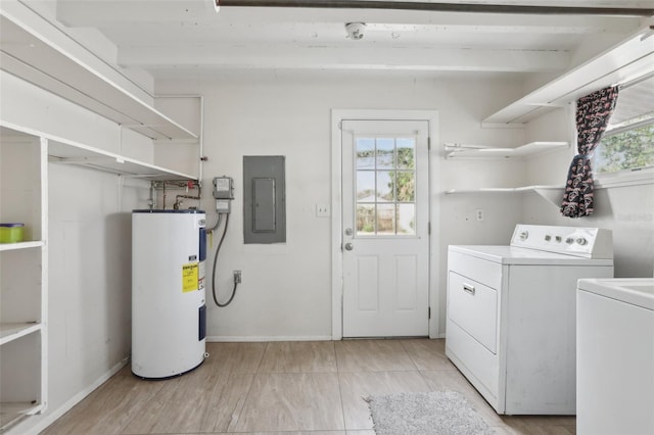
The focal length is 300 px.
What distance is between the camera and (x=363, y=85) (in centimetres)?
285

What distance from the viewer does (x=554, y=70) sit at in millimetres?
2428

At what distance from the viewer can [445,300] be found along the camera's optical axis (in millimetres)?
2889

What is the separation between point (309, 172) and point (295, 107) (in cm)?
61

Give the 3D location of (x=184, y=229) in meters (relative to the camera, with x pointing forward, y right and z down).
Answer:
(2.20, -1.03, 0.08)

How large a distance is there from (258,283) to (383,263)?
46.5 inches

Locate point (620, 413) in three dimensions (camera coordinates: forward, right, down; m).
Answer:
(1.05, 1.01, 0.68)

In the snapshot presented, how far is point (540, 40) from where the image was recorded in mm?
2242

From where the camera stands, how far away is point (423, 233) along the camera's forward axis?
2881mm

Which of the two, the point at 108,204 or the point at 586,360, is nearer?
the point at 586,360

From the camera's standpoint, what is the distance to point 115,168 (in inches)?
82.8

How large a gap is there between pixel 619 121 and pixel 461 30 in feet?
3.96

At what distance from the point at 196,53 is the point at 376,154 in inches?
66.9

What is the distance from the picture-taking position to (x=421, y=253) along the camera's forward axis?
2.87 metres

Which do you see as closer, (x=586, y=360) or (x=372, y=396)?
(x=586, y=360)

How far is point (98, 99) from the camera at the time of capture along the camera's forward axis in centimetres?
186

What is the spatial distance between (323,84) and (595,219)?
7.81 ft

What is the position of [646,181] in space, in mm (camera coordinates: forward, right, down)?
(1760, 1844, -209)

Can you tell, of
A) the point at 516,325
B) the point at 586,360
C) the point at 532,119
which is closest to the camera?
the point at 586,360

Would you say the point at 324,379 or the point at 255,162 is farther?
the point at 255,162

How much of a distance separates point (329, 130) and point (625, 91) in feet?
6.90

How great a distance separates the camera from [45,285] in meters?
1.32

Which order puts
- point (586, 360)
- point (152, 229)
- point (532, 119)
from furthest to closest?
point (532, 119) → point (152, 229) → point (586, 360)
